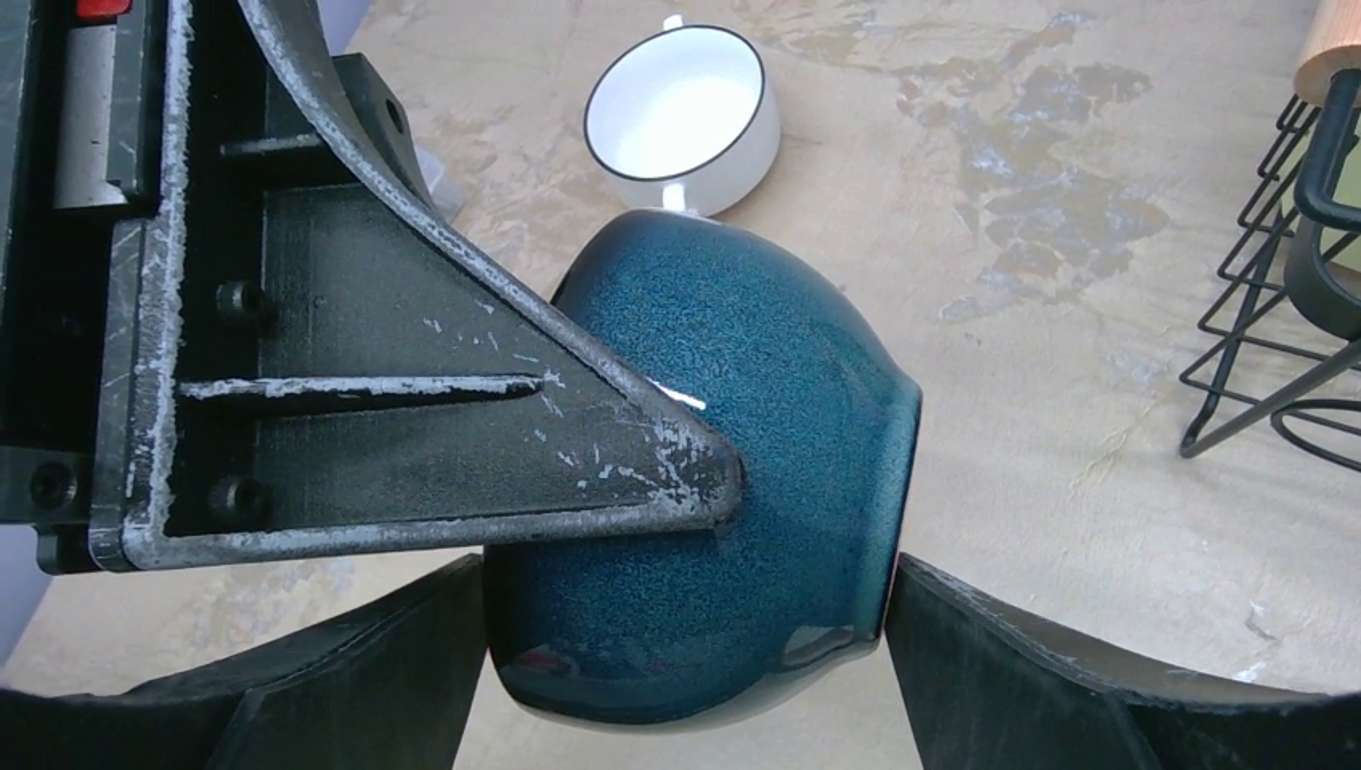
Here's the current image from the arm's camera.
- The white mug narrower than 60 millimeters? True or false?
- False
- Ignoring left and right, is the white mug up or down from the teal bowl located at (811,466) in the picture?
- Up
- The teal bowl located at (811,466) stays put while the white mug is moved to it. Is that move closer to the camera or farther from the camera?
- Closer
